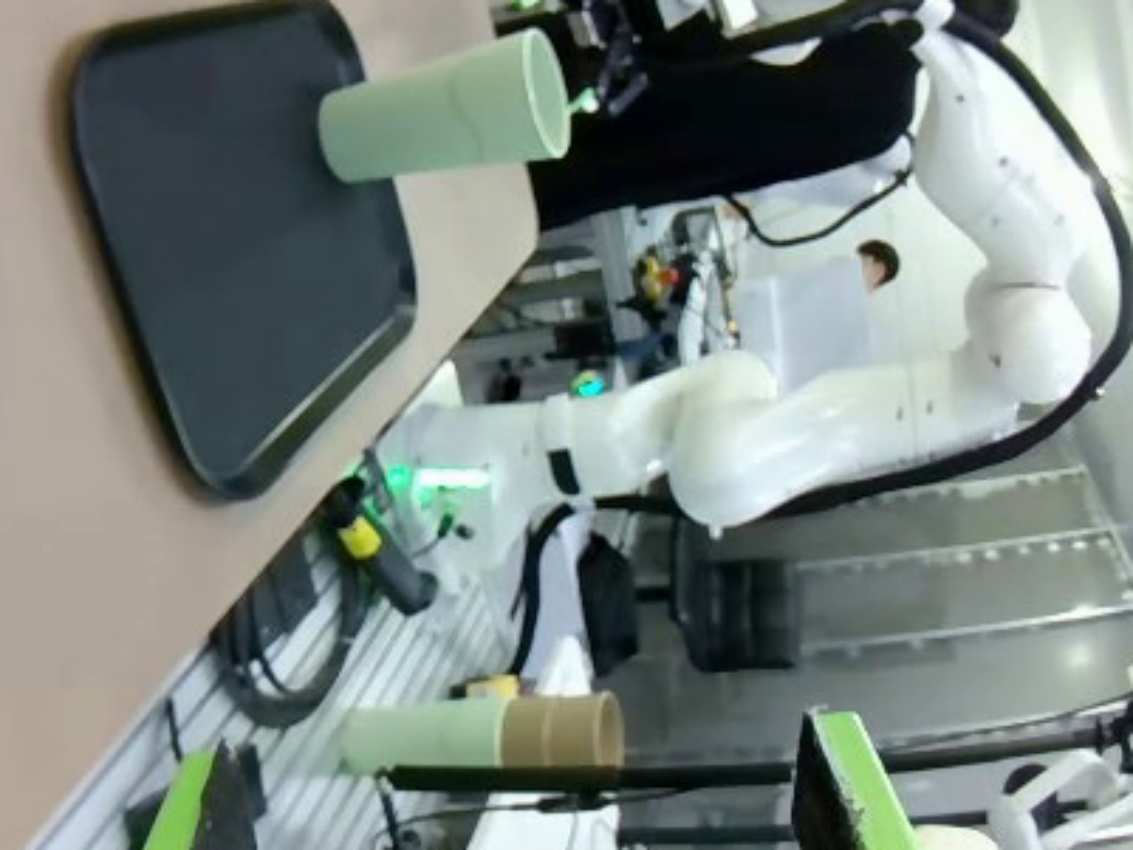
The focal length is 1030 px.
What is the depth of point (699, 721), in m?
3.770
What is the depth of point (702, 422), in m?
0.963
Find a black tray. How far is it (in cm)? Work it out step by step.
Position in the image: (261, 272)
Edge pixels: (190, 15), (306, 440)
Apparent size = √((306 − 190)² + (440 − 15)²) = 441 px
Actual size ≈ 26.3 cm
Depth = focal length × actual size ÷ apparent size = 1030 × 26.3 ÷ 441 = 61.4 cm
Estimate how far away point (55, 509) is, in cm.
43.0
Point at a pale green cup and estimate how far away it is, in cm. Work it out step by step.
Position in the image: (487, 105)
Edge pixels: (321, 121), (562, 93)
Apparent size = √((562 − 321)² + (121 − 93)²) = 243 px
Actual size ≈ 16.7 cm
Depth = focal length × actual size ÷ apparent size = 1030 × 16.7 ÷ 243 = 70.8 cm
